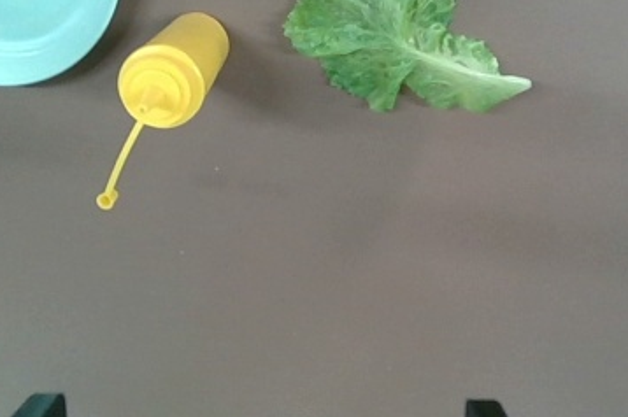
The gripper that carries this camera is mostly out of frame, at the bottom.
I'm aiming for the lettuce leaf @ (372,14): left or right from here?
Right
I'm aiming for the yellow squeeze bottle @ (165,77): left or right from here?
Left
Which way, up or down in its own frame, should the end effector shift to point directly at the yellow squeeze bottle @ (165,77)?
Up
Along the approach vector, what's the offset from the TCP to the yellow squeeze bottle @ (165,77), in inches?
8.3 inches
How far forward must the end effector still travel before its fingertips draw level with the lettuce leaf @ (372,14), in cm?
33.0 centimeters
